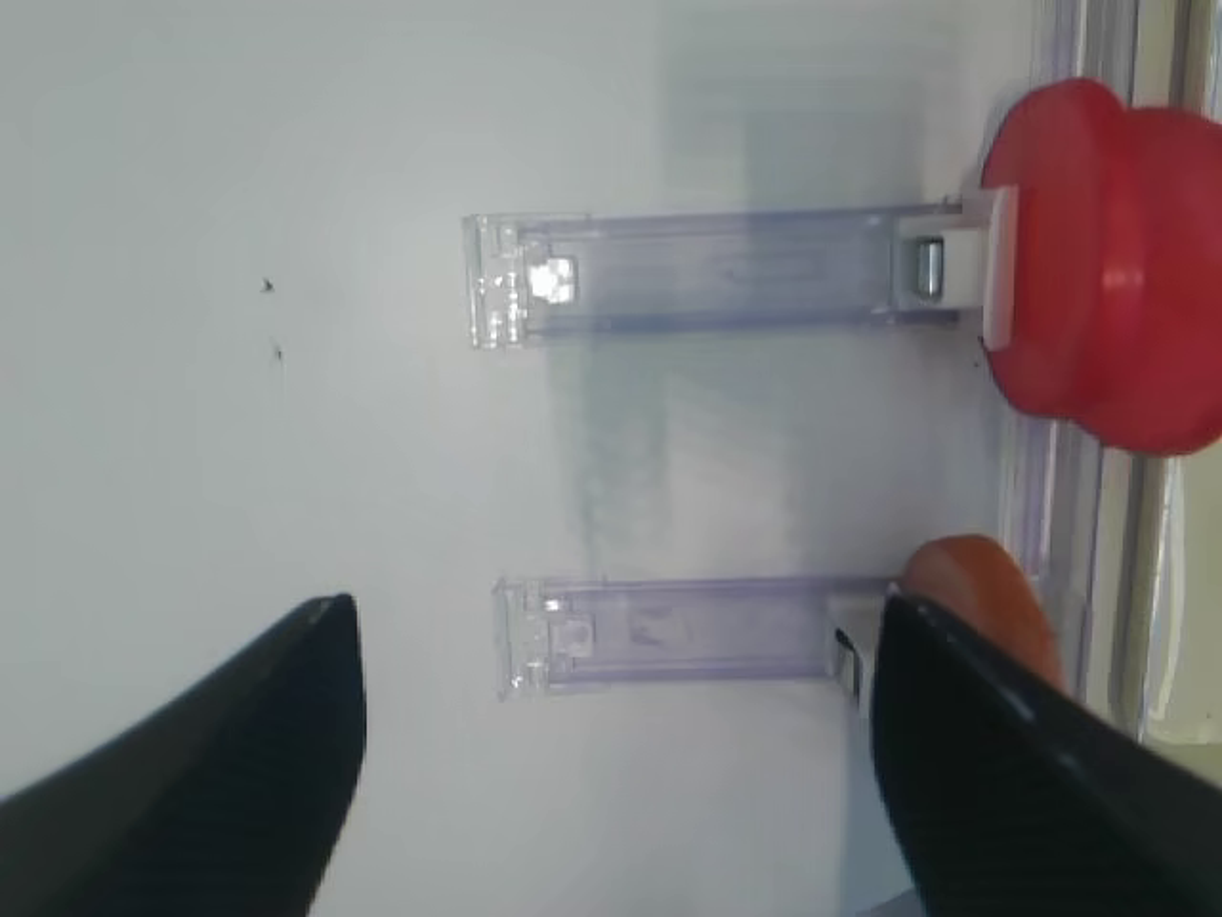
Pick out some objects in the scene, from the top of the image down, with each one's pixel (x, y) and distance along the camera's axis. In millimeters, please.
- red plastic knob: [1117, 312], 200 mm
- orange round knob: [972, 577], 234 mm

